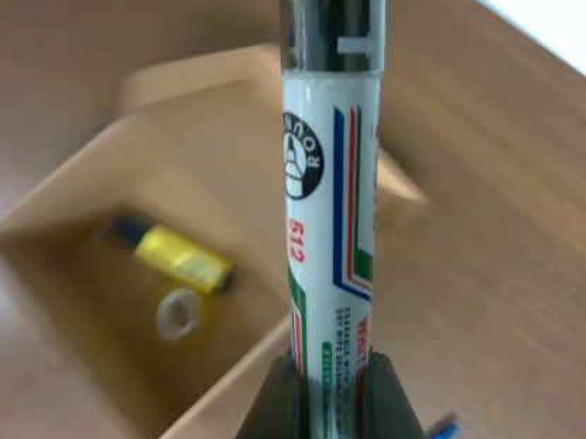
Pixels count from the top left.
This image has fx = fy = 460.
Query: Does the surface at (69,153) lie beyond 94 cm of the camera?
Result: Nope
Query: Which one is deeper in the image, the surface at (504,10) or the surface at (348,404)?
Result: The surface at (504,10)
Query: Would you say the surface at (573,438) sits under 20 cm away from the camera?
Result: Nope
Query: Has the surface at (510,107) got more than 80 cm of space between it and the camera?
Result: Nope
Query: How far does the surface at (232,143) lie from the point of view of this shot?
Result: ~43.5 cm
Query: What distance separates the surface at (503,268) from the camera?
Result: ~39.8 cm
